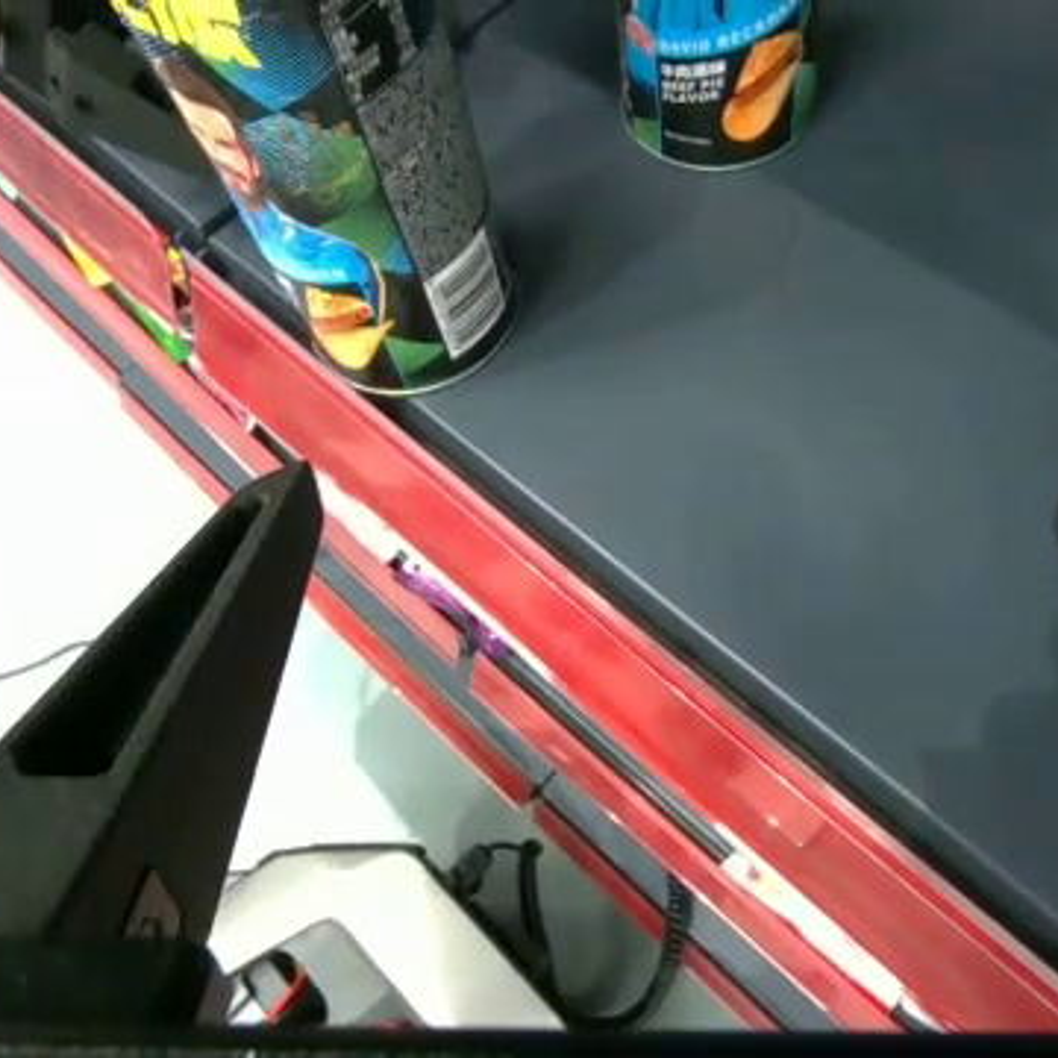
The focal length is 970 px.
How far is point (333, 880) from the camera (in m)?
0.937
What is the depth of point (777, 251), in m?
0.308
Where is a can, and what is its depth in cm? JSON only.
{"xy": [310, 83], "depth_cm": 19.9}
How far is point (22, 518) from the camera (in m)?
1.404
